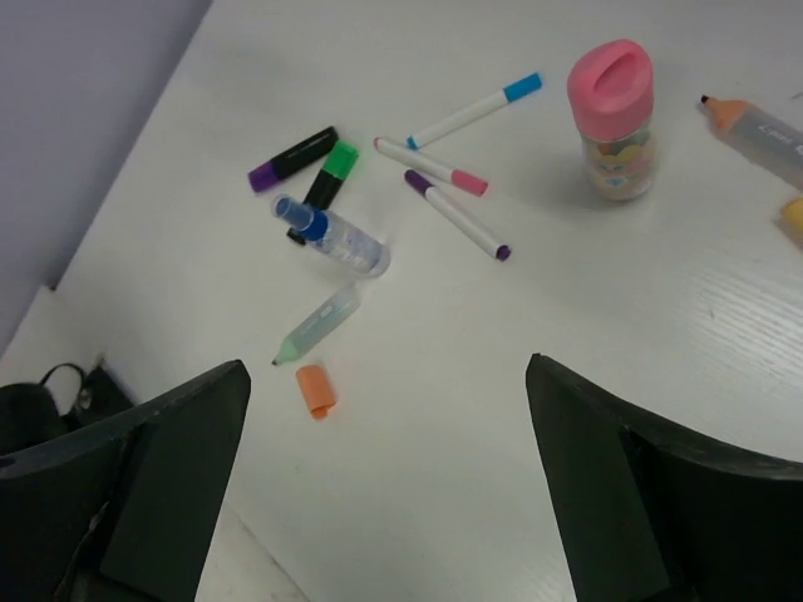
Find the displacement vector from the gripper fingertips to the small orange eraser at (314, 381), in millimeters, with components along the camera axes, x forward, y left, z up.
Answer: (277, 72, -47)
